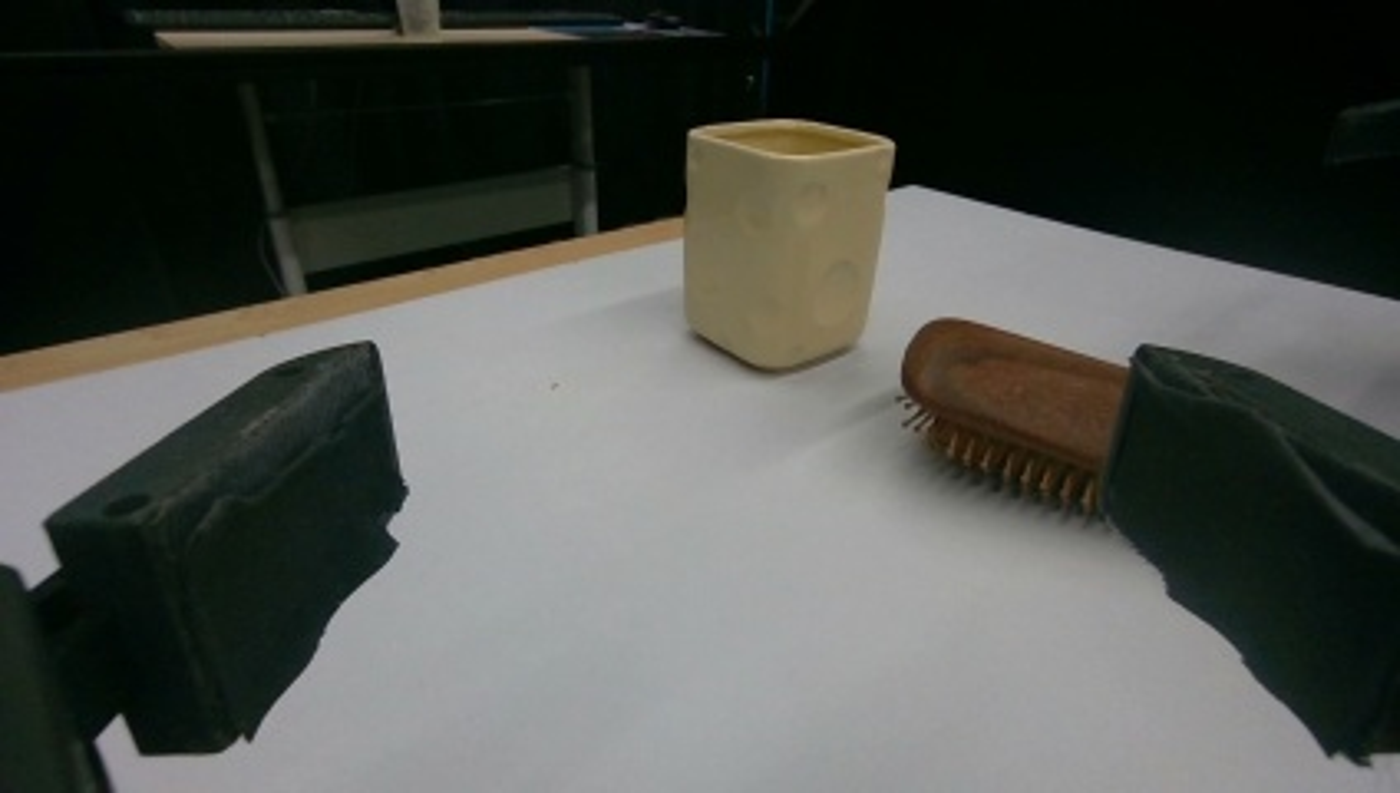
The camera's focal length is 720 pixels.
[request] How wide is the cup @ (784, 176) where the fingers would close on it? A rough figure will do.
[reply] About 4 inches across.
[request] Hey, which is nearer the camera, the brown wooden hairbrush @ (1012, 401) or the cup @ (784, 176)?
[reply] The brown wooden hairbrush sits closer.
